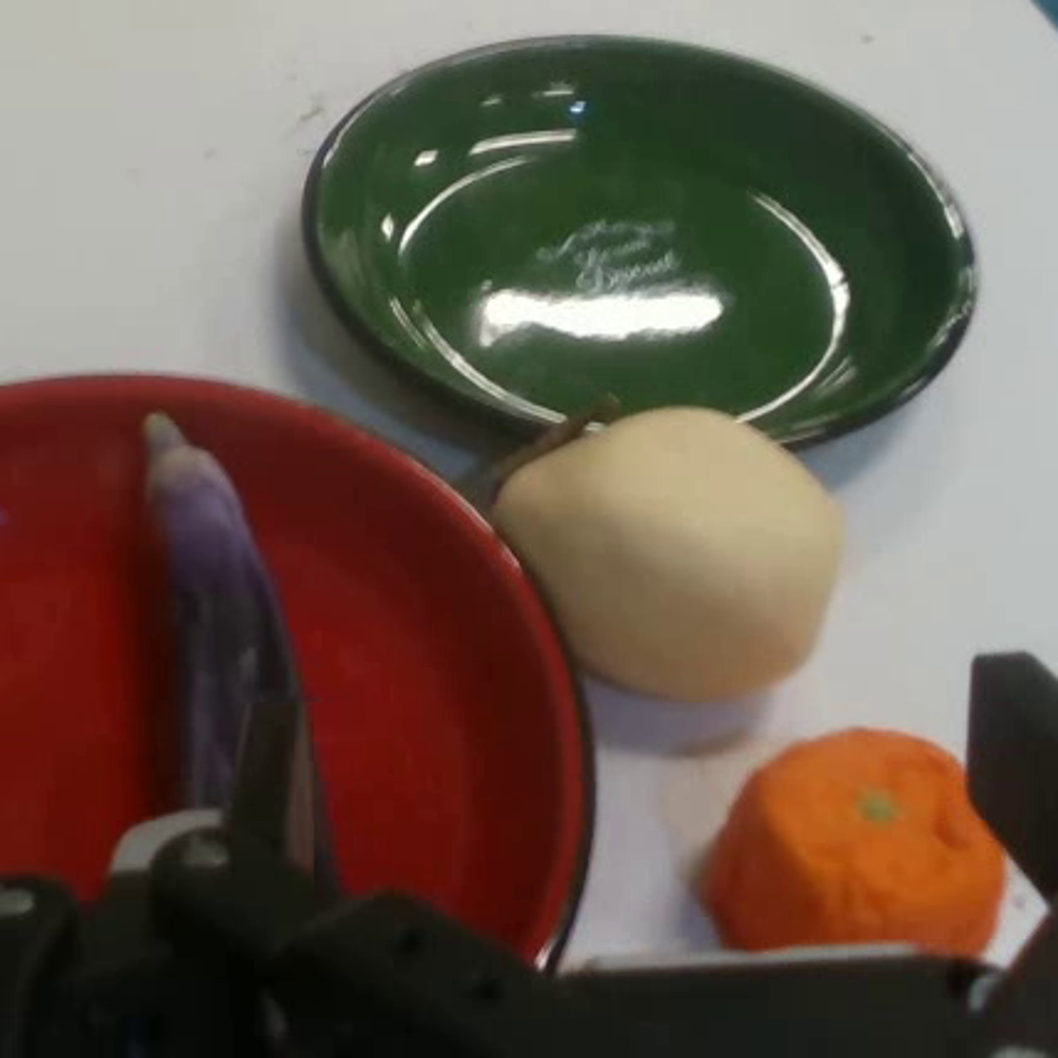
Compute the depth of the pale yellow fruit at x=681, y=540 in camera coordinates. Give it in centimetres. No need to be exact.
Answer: 37 cm
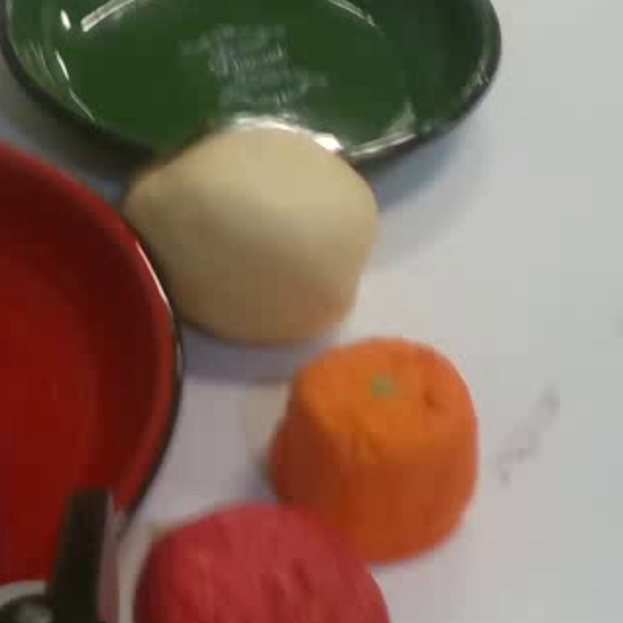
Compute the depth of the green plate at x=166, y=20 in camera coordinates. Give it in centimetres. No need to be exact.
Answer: 58 cm
